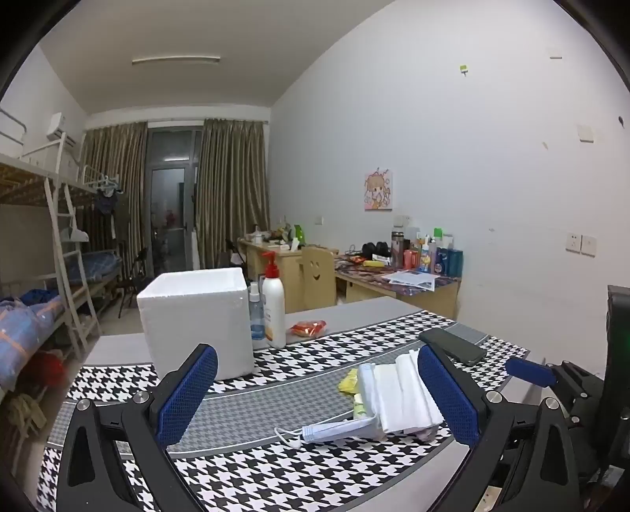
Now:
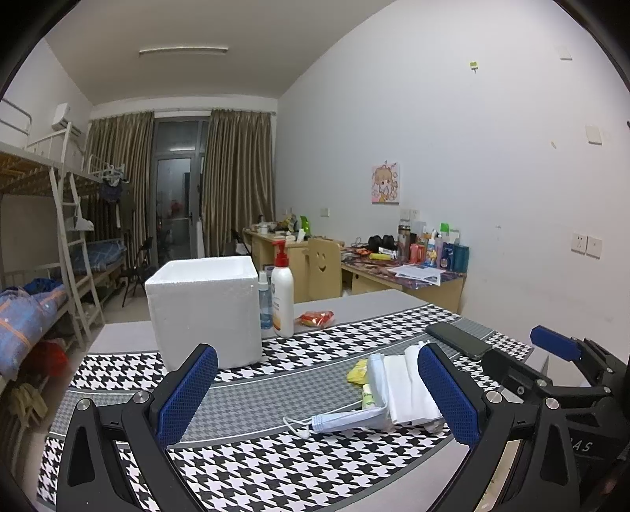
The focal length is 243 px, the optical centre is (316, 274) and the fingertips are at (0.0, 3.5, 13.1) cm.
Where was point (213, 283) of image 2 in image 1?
[204, 296]
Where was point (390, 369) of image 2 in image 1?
[382, 378]
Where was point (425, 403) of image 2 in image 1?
[416, 412]
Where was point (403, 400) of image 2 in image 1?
[394, 409]
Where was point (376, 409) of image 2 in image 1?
[367, 419]
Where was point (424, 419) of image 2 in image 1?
[416, 427]
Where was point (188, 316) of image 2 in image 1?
[179, 328]
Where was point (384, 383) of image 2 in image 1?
[374, 393]
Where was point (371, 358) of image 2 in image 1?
[361, 368]
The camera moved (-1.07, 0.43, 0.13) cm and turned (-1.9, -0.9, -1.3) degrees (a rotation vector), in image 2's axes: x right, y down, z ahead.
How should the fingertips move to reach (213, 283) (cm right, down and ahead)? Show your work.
Same point in image 1: (204, 296)
Lens distortion: small
Corrected for the turn = (204, 296) rotated by (1.9, 0.9, 1.3) degrees = (208, 285)
Disparity in x = 208 - 213 = -5 px, too small to triangulate
Depth by eye ≈ 31.9 cm
Right of the camera ≈ -14.5 cm
Down from the camera ≈ 1.4 cm
From the fingertips = (right, down, depth) - fingertips = (-14.5, 1.4, 31.9) - (0.0, 3.5, 13.1) = (-14.5, -2.1, 18.8) cm
Would closing now pinch that exact spot? no
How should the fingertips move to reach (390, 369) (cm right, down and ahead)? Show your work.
Same point in image 1: (382, 378)
Lens distortion: small
Corrected for the turn = (382, 378) rotated by (1.9, 0.9, 1.3) degrees = (383, 371)
Disparity in x = 383 - 390 = -7 px, too small to triangulate
Depth by eye ≈ 29.2 cm
Right of the camera ≈ 9.7 cm
Down from the camera ≈ 12.6 cm
From the fingertips = (right, down, depth) - fingertips = (9.7, 12.6, 29.2) - (0.0, 3.5, 13.1) = (9.7, 9.1, 16.1) cm
Would closing now pinch that exact spot? no
